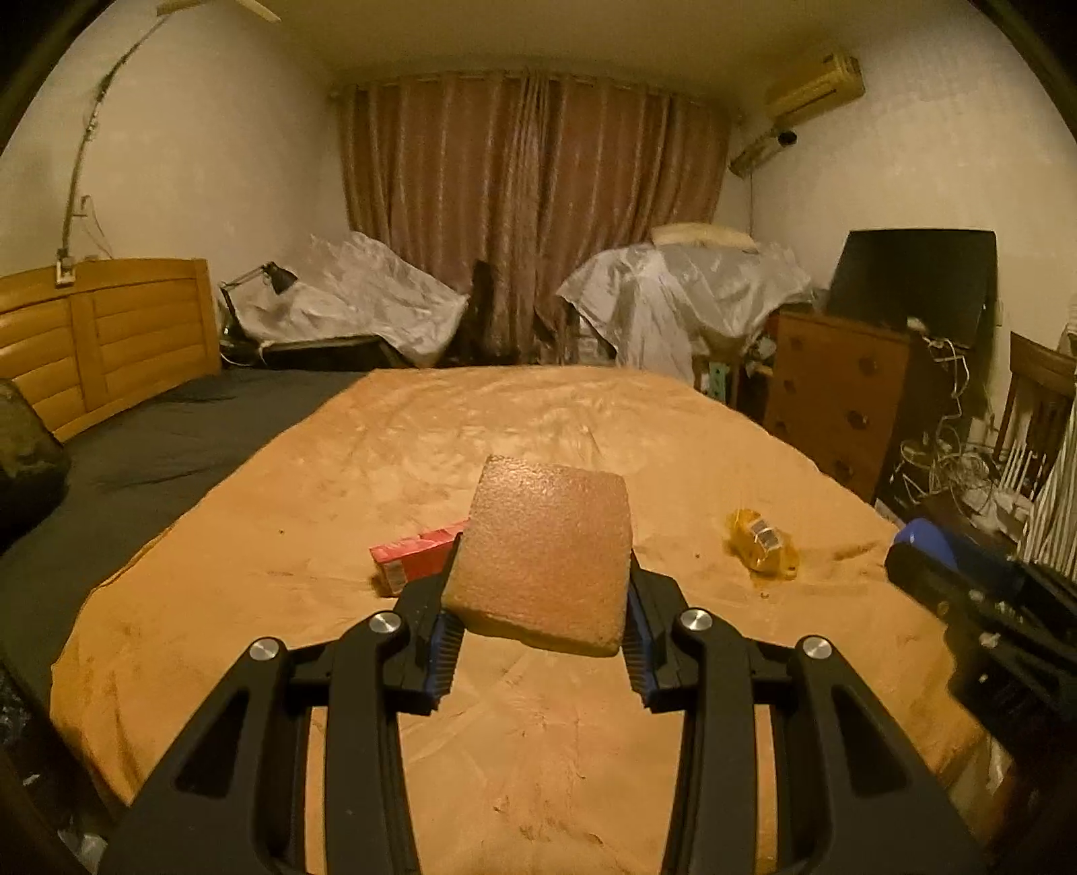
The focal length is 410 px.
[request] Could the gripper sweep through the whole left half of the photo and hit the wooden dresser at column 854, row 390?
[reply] No.
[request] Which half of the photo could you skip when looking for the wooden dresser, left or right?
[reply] Left.
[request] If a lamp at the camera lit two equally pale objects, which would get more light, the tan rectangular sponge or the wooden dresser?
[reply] The tan rectangular sponge.
